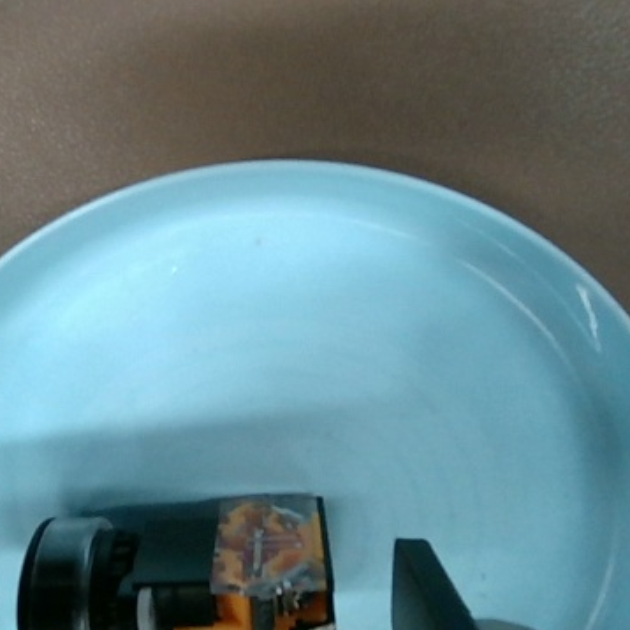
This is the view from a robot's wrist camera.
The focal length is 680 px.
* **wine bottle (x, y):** not visible
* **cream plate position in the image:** not in the image
